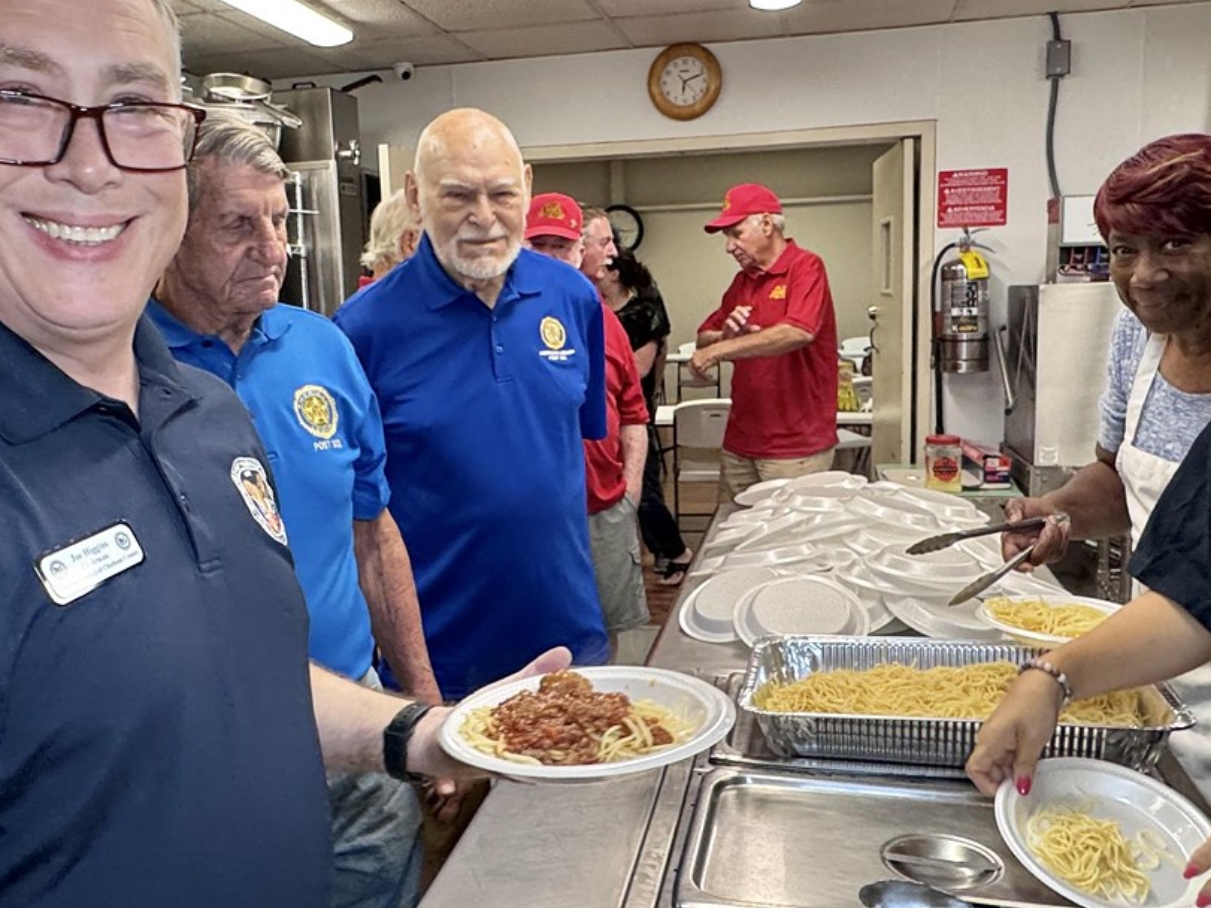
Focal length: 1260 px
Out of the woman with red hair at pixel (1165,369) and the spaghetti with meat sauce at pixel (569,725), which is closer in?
the spaghetti with meat sauce
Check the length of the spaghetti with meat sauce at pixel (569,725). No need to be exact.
0.2 m
